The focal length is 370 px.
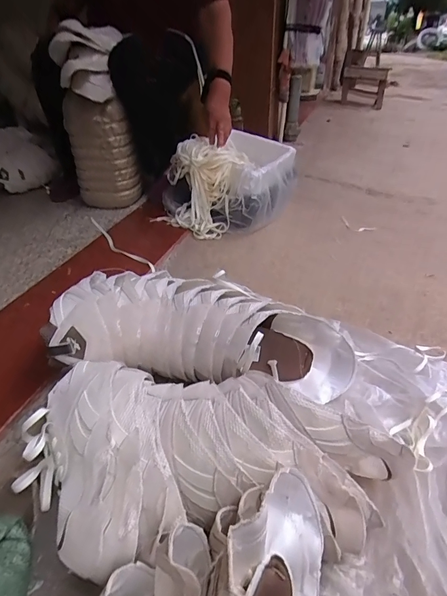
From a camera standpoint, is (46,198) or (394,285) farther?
(46,198)

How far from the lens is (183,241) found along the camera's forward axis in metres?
0.93

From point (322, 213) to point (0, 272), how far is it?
2.970 feet

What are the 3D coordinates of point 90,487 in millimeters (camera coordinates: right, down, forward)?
(-133, 190, 373)

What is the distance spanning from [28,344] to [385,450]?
0.58 m

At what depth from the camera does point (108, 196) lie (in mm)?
1105

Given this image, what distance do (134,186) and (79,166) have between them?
0.16 metres

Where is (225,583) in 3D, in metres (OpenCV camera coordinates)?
(0.002, 0.215, 0.280)

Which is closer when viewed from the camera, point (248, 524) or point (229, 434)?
point (248, 524)

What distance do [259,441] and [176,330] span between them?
0.21 metres

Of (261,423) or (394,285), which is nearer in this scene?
(261,423)

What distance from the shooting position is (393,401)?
2.076 feet

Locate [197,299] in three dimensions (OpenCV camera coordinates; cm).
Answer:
(-4.1, 0.3, 59.7)

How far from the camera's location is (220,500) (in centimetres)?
39.8

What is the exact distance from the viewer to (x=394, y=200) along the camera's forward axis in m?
1.35

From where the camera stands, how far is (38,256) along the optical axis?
90.3 centimetres

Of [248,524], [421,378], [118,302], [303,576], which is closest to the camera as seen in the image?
[248,524]

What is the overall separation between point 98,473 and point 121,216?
32.77 inches

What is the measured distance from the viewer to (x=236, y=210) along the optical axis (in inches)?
38.78

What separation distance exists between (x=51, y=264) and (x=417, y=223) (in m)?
1.10

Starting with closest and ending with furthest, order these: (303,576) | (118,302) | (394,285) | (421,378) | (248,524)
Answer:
1. (248,524)
2. (303,576)
3. (118,302)
4. (421,378)
5. (394,285)

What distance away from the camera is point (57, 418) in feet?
1.42

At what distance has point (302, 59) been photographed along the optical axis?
1506 millimetres
